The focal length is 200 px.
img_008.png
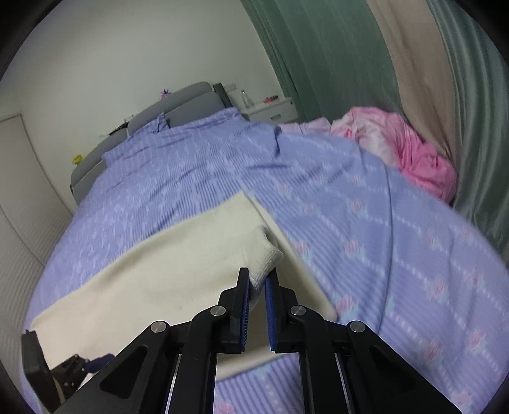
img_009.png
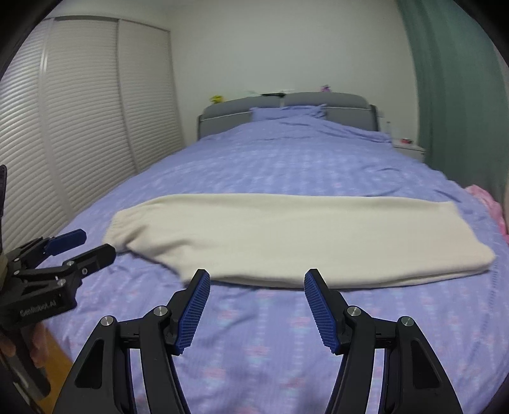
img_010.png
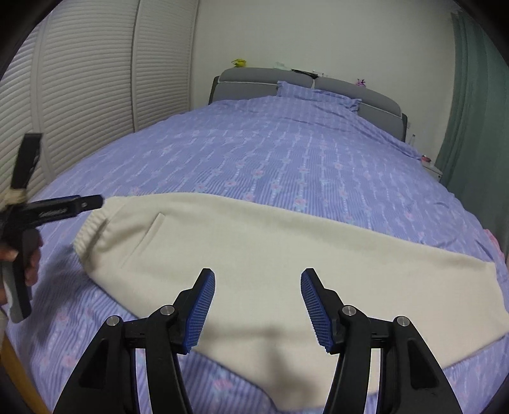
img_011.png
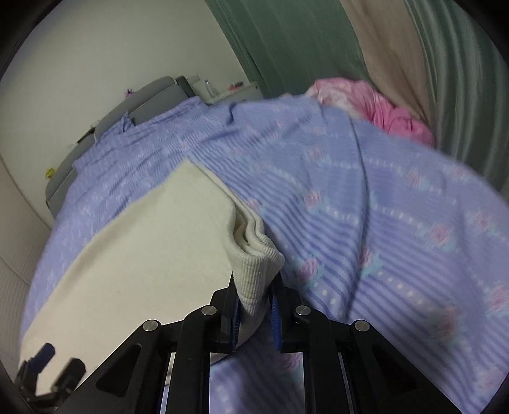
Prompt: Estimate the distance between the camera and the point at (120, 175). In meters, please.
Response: The point at (120, 175) sits about 0.483 metres away.

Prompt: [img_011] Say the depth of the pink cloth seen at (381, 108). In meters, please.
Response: Looks like 0.595 metres.

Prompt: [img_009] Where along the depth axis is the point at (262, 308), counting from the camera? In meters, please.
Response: Somewhere near 0.251 metres.

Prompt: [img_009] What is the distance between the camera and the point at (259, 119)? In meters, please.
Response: The camera is 1.594 metres from the point at (259, 119).

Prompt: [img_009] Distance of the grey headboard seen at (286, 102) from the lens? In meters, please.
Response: About 1.634 metres.

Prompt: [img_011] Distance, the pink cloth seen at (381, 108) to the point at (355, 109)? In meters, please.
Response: 0.164 metres

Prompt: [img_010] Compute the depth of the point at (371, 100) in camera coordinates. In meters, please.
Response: It's 1.238 metres away.

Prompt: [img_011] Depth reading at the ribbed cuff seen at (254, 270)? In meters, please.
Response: The camera is 0.090 metres from the ribbed cuff seen at (254, 270).

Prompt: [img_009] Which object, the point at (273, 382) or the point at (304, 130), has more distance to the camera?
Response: I think the point at (304, 130).

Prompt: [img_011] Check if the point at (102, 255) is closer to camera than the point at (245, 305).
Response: no

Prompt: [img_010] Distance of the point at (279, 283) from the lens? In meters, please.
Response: The depth is 0.222 metres.

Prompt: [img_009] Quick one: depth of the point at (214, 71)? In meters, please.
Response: Looks like 1.761 metres.

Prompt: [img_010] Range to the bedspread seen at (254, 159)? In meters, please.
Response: About 0.499 metres from the camera.

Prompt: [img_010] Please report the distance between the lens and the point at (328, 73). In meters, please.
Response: 1.391 metres from the camera.

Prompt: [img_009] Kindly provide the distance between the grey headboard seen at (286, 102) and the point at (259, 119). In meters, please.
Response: I get 0.359 metres.

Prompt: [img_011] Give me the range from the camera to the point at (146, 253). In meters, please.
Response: Estimated at 0.179 metres.

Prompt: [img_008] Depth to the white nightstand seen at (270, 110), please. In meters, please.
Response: The camera is 1.590 metres from the white nightstand seen at (270, 110).

